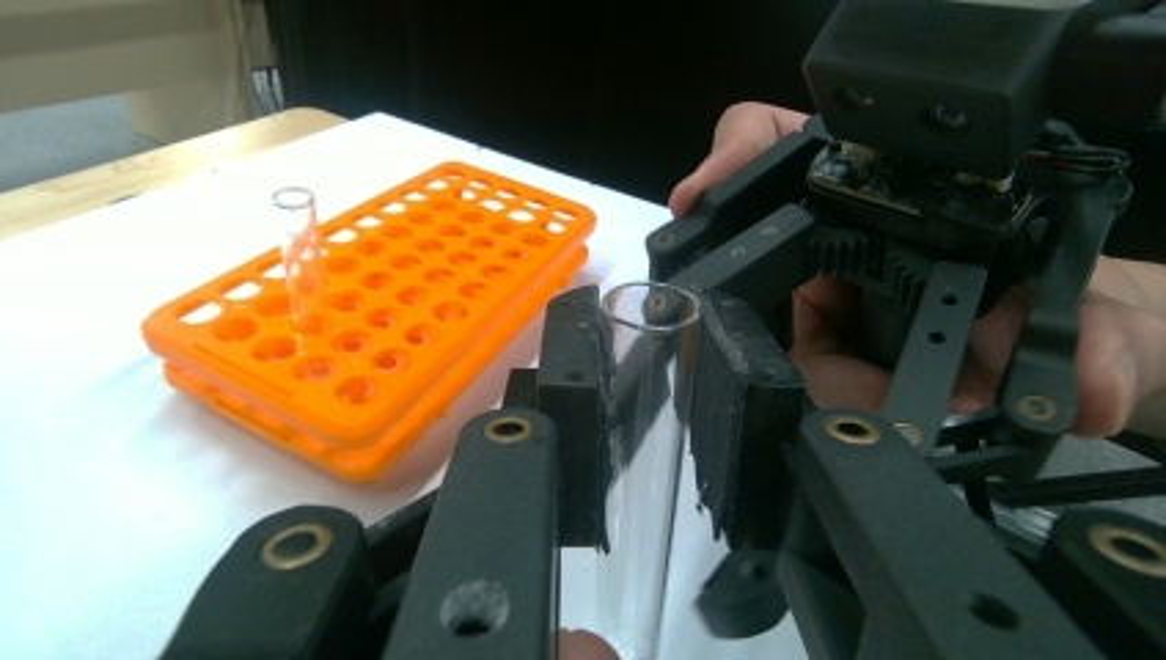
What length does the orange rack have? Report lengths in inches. 9.1 inches
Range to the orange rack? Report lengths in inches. 13.3 inches
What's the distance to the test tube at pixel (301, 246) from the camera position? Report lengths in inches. 9.3 inches
